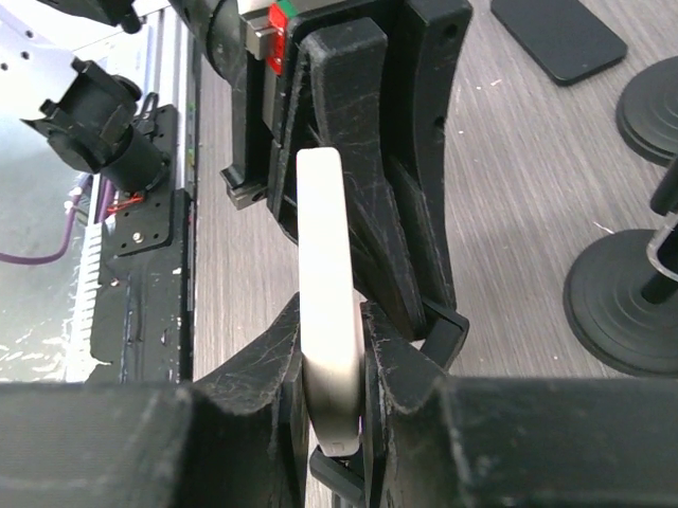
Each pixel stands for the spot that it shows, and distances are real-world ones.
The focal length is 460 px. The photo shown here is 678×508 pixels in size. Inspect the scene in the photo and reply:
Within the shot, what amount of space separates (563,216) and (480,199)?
0.228 feet

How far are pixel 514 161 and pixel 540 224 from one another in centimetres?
6.8

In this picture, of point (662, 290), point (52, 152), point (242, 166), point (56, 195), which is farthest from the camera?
point (52, 152)

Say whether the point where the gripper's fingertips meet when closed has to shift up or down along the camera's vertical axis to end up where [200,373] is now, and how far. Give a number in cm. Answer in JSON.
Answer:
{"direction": "down", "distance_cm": 9.1}

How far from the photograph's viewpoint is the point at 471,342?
1.179 ft

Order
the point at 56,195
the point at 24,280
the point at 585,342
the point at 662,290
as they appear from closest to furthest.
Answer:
the point at 662,290 < the point at 585,342 < the point at 24,280 < the point at 56,195

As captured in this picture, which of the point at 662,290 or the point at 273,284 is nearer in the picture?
the point at 662,290

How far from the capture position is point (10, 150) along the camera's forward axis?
64.6 cm

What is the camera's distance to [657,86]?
38.6 cm

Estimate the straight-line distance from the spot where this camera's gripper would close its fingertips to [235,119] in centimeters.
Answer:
7.8

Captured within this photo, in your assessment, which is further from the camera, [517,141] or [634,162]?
[517,141]

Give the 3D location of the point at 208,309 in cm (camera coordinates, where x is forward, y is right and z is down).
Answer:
(44.4, -12.6, 5.4)

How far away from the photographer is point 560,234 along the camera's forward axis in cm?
37.3

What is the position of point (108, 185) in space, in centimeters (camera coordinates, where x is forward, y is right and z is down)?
(55.6, -27.8, -8.3)

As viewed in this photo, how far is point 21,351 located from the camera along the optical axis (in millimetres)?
486

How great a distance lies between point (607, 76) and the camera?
0.421 m

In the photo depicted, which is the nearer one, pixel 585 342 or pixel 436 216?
pixel 436 216

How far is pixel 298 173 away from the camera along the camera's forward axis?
0.397 ft

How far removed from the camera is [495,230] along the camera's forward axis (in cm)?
39.1

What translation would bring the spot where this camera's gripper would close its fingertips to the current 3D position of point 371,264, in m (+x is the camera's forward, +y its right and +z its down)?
(0.033, 0.013, -0.013)

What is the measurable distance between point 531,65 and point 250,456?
0.494 metres

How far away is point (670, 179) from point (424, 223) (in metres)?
0.090

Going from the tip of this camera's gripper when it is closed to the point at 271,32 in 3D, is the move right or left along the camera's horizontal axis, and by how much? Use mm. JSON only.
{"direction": "left", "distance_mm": 18}

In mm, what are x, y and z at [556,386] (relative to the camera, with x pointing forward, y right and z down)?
(34, 16, 10)

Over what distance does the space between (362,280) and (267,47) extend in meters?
0.101

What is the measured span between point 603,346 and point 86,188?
1.879 ft

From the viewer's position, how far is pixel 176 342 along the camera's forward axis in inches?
17.25
